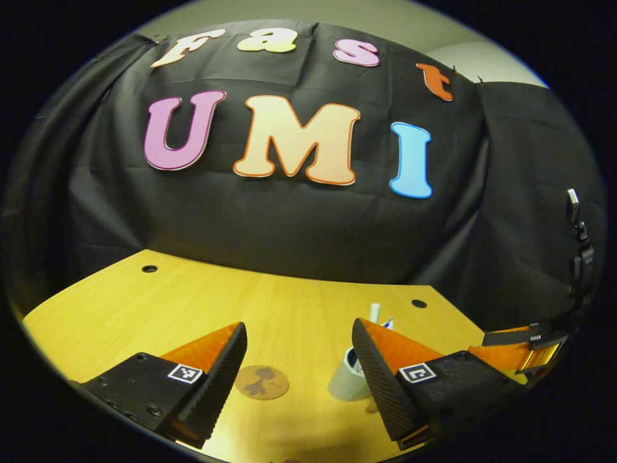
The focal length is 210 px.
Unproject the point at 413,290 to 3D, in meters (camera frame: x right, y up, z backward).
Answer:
(0.347, -0.218, -0.588)

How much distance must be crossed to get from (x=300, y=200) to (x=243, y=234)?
0.205 metres

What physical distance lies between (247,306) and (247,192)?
1.159 ft

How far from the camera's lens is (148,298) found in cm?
35.5

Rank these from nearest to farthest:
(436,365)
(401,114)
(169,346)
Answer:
(436,365), (169,346), (401,114)

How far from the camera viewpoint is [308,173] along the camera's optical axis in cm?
56.6

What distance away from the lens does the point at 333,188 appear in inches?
22.79

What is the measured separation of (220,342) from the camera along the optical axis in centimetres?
9.8

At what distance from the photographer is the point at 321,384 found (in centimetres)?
23.0

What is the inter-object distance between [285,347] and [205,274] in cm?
36.2

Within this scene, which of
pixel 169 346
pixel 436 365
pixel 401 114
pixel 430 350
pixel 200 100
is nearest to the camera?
pixel 436 365

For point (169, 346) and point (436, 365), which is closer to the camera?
point (436, 365)

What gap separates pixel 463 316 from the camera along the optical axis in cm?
41.7

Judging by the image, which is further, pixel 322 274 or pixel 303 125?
pixel 322 274

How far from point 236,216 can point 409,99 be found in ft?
2.463

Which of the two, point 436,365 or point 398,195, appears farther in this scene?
point 398,195

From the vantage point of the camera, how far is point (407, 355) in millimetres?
83

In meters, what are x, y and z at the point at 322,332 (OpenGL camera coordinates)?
(0.030, -0.232, -0.371)

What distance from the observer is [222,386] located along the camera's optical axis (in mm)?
70

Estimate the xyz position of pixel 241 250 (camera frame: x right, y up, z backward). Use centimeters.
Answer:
(-20.6, -6.6, -61.3)

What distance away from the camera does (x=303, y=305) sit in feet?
1.552

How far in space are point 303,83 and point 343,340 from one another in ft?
2.631

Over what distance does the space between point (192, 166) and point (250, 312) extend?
0.502 m
